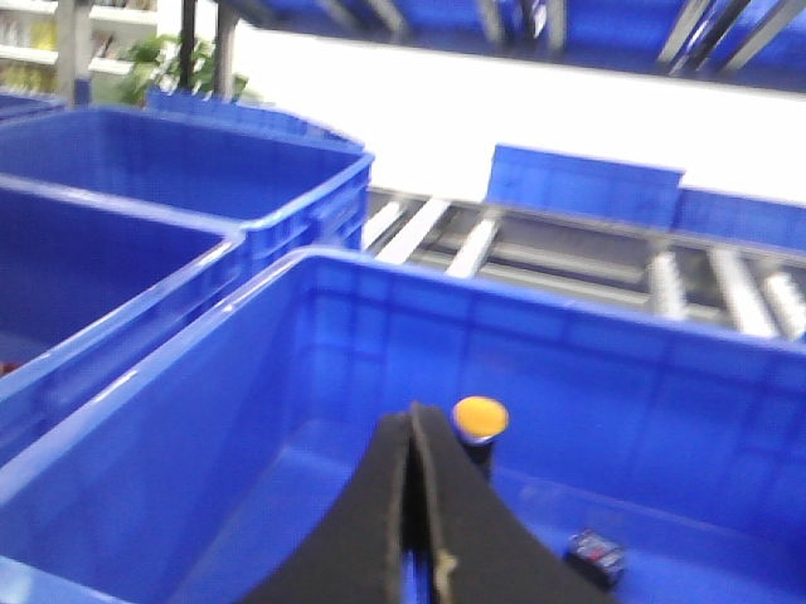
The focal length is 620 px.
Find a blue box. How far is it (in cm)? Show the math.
Location: (530, 179)
Edge pixels: (491, 173), (677, 201)
Apparent size = √((677 - 491)² + (201 - 173)²) = 188 px
Physical size ≈ 32.3 cm
Depth = focal length × physical size / apparent size = 620 × 32.3 / 188 = 106.5 cm
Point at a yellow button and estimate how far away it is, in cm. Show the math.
Location: (480, 415)
Edge pixels: (454, 417), (508, 417)
Apparent size = 508 - 454 = 54 px
Physical size ≈ 3.7 cm
Depth = focal length × physical size / apparent size = 620 × 3.7 / 54 = 42.5 cm
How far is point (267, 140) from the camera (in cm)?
75.7
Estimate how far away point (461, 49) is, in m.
1.408
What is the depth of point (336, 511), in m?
0.081
